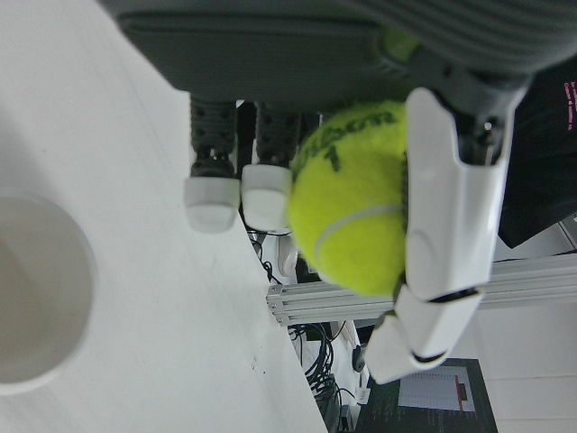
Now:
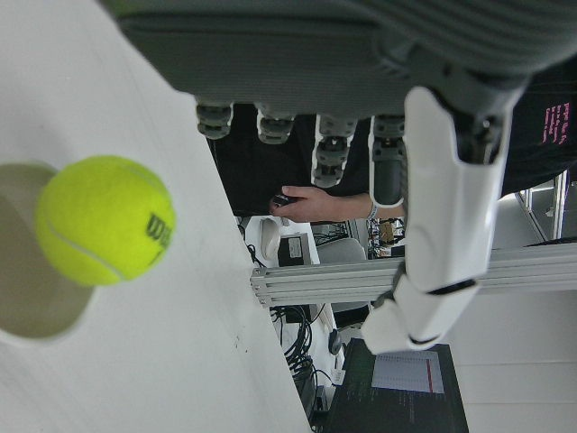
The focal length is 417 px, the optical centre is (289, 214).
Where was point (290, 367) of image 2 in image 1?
[312, 387]
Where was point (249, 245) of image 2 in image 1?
[265, 262]
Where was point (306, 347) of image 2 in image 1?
[328, 365]
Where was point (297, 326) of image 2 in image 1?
[319, 343]
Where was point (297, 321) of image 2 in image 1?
[318, 339]
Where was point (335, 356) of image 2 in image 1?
[360, 374]
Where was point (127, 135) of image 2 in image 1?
[134, 156]
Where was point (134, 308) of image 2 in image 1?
[144, 332]
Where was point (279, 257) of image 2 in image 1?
[297, 273]
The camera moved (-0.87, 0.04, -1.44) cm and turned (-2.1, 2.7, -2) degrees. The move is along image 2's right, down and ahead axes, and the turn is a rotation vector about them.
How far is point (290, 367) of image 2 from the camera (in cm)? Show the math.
Match in image 1: (312, 387)
Lens distortion: small
With the camera's turn undone = (312, 387) rotated by (2.1, -2.7, 2) degrees = (286, 370)
Disparity in x = 286 − 290 = -4 px, too small to triangulate
Depth by eye ≈ 95.7 cm
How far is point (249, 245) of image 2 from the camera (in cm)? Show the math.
Match in image 1: (265, 262)
Lens distortion: small
With the camera's turn undone = (265, 262) rotated by (2.1, -2.7, 2) degrees = (244, 246)
Disparity in x = 244 − 249 = -5 px, too small to triangulate
Depth by eye ≈ 90.2 cm
